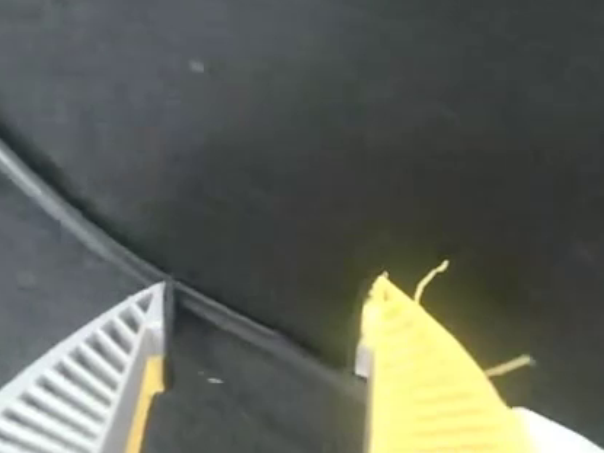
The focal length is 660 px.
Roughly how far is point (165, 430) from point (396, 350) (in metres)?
0.049

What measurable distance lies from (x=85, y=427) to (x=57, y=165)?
42 millimetres

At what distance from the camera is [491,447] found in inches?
3.53

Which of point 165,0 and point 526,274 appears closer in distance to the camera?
point 165,0

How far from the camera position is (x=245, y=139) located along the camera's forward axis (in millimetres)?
108

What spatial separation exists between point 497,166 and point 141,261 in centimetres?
6.3

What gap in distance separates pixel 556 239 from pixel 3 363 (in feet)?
0.333

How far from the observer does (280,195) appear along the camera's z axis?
11.3cm

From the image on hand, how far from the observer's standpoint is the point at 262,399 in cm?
12.6

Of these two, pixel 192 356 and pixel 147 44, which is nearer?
pixel 147 44

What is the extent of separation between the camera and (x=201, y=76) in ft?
0.341

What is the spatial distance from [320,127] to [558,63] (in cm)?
4.0

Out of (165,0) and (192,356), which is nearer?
(165,0)

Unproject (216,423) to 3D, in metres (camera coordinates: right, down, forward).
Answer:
(-0.016, 0.038, 0.127)

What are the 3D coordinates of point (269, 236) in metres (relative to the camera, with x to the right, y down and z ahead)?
(-0.006, 0.002, 0.115)

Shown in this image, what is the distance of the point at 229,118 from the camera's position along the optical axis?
0.107 meters

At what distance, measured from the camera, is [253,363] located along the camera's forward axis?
0.123 metres

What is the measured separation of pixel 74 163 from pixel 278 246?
37 millimetres

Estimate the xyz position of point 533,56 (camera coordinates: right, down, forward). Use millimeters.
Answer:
(37, -27, 111)

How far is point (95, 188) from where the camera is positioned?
0.107 meters

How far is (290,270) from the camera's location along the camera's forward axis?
0.387 feet
